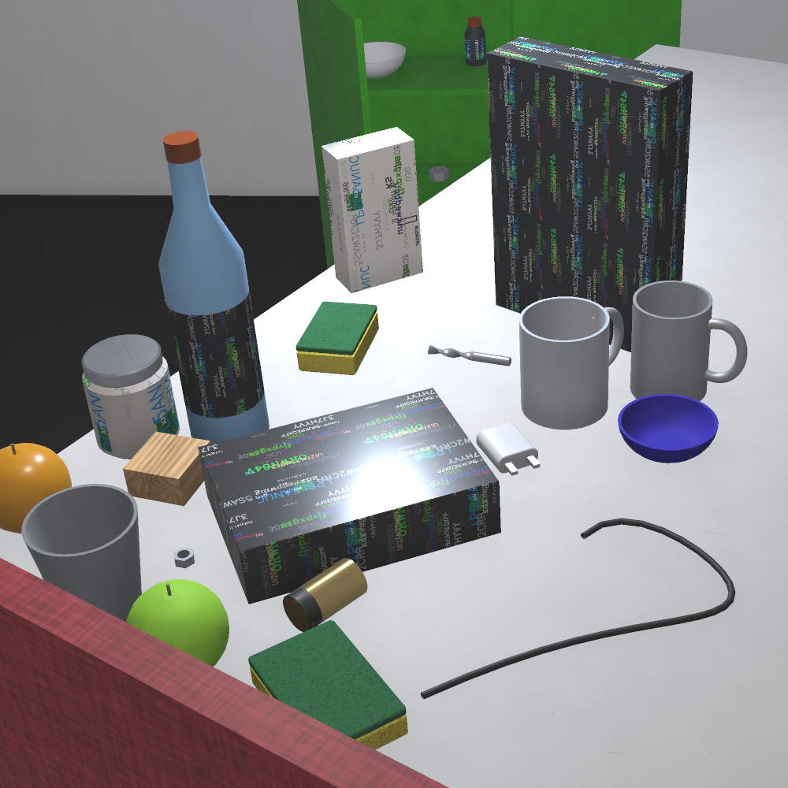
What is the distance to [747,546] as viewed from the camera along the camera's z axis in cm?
109.7

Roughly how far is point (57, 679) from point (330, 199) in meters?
0.99

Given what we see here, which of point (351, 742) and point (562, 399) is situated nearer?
point (351, 742)

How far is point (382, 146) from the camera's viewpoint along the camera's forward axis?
143.0cm

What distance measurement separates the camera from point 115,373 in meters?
1.21

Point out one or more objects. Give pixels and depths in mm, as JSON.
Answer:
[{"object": "cup", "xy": [83, 531], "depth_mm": 1084}, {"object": "block", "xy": [165, 469], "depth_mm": 1194}]

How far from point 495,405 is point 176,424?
12.08 inches

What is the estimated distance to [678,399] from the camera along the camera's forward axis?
123.2 centimetres

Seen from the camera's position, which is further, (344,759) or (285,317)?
(285,317)

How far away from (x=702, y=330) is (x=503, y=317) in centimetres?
26.3

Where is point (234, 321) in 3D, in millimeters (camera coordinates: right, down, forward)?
(-143, -65, 1195)

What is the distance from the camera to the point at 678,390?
125.7 centimetres

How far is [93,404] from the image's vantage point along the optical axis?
4.056 ft

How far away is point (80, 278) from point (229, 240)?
230.6 centimetres

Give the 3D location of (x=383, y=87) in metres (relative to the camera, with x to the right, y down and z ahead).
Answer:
(-0.023, -0.654, 2.859)

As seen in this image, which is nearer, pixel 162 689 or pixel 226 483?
pixel 162 689

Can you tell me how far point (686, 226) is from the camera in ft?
5.18

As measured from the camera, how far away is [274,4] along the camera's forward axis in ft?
11.18
